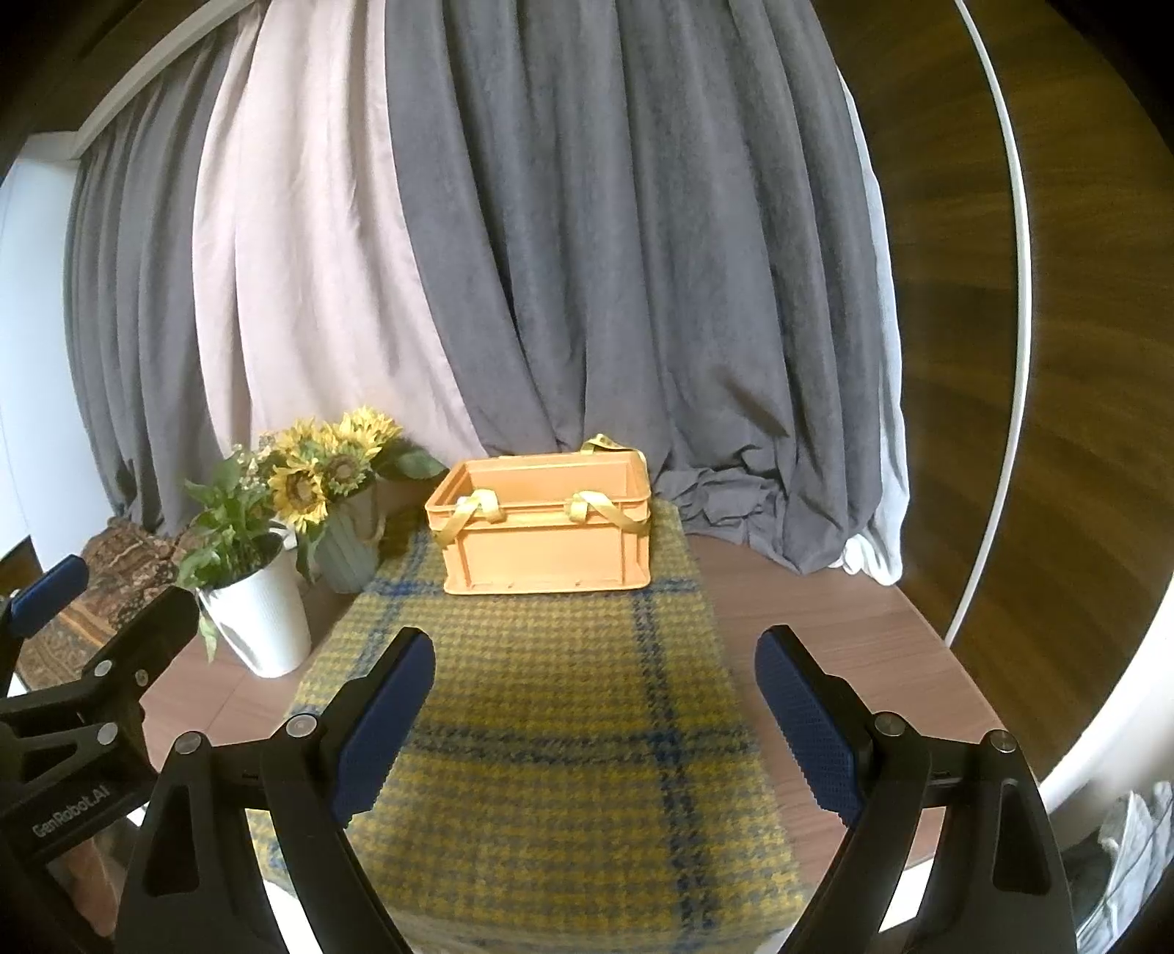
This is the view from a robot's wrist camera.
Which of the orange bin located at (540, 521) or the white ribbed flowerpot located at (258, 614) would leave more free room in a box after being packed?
the white ribbed flowerpot

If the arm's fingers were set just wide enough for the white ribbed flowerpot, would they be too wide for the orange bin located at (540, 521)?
no

